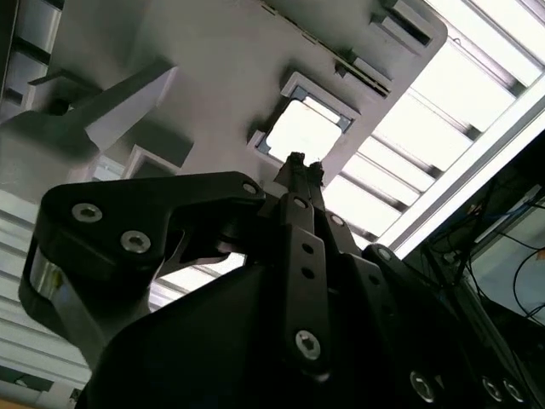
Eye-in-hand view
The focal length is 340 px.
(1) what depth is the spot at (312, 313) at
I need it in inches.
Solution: ~2.8in.
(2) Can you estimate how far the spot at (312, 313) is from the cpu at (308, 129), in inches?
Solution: ~7.1in.
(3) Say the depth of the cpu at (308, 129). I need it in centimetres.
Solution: ~23.6cm.
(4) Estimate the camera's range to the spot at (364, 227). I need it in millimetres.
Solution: ~307mm.
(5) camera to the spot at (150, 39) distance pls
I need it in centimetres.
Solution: ~22.0cm.
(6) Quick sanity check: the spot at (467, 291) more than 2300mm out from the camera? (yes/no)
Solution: No.
